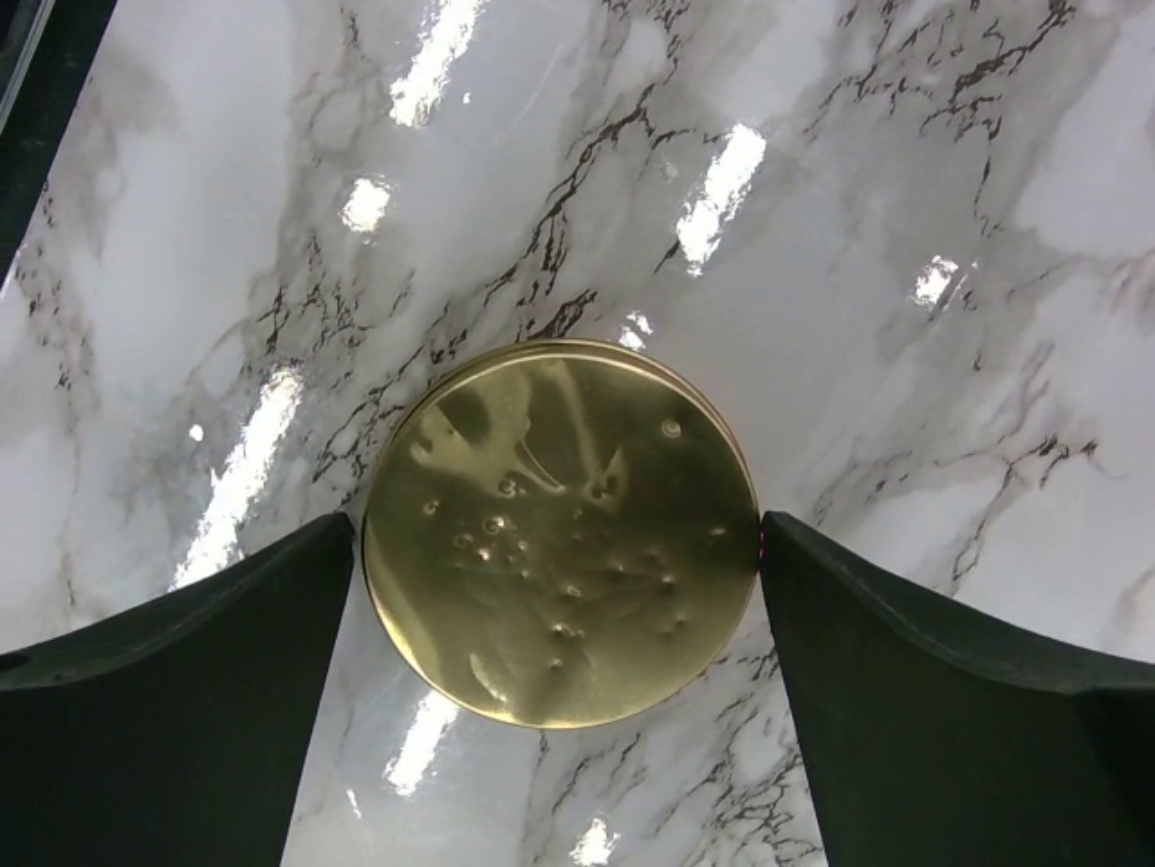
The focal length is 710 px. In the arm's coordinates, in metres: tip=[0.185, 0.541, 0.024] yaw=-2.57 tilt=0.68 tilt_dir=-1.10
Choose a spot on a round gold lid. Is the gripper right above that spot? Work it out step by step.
Round gold lid: at (560, 540)
Where the gripper would land: (553, 531)
Error right in the image: about 0.001 m
Error up in the image: about 0.001 m
Image right, in the arm's axes = (cos(yaw), sin(yaw)) = (cos(-2.57), sin(-2.57)) = (-0.841, -0.541)
Image up, in the arm's axes = (-sin(yaw), cos(yaw)) = (0.541, -0.841)
Move = error right * image right + error up * image up = 0.001 * (-0.841, -0.541) + 0.001 * (0.541, -0.841) = (0.000, -0.001) m
Goal = tip + move = (0.185, 0.541) + (0.000, -0.001) = (0.185, 0.540) m
Distance to move = sqrt(0.000^2 + (-0.001)^2) = 0.001 m
Lined up (within 0.02 m)? 0.001 < 0.02, so yes
